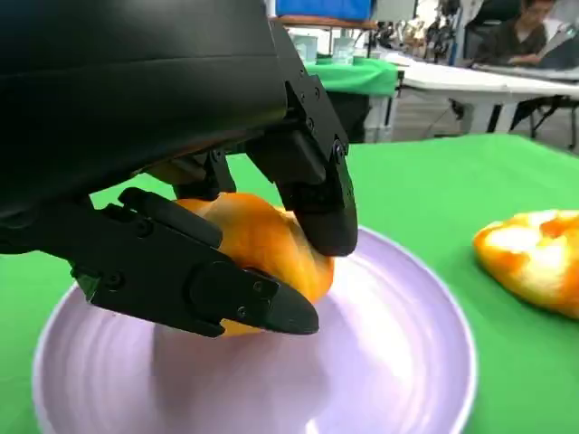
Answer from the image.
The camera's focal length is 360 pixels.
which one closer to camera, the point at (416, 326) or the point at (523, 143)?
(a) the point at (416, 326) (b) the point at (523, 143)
(a) the point at (416, 326)
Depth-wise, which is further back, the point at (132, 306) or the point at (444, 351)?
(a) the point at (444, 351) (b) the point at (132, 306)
(a) the point at (444, 351)
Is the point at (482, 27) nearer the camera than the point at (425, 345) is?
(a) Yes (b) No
(b) No
